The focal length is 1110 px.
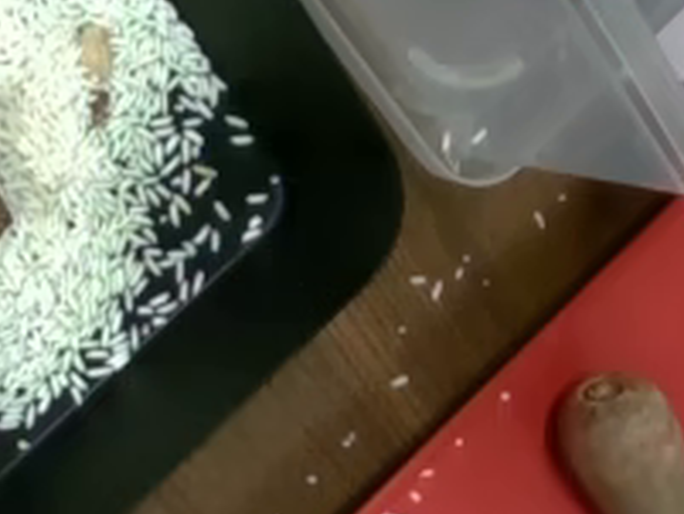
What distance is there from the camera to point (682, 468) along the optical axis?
1.183ft

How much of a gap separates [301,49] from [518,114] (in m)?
0.088

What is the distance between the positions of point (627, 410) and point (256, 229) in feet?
0.410

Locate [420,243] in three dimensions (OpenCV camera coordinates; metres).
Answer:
(0.021, -0.004, 0.339)

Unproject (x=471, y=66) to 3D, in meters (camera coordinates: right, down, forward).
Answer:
(0.034, -0.054, 0.328)

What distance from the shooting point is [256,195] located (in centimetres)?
30.4

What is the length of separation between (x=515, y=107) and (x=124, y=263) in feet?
0.408

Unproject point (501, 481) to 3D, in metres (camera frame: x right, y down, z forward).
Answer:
(0.047, 0.070, 0.364)

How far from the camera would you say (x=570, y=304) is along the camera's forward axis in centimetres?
37.0

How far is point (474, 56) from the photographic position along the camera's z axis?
329mm

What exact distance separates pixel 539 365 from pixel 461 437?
35 millimetres

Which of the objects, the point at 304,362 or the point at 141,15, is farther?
the point at 304,362

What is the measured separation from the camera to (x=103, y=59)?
0.273 m

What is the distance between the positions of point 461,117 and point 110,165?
106 mm

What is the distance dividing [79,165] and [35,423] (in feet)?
0.222

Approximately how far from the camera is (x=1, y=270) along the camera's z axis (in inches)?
10.42

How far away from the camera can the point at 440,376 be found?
1.147ft

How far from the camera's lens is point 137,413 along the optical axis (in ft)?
0.922

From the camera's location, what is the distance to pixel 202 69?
290 millimetres
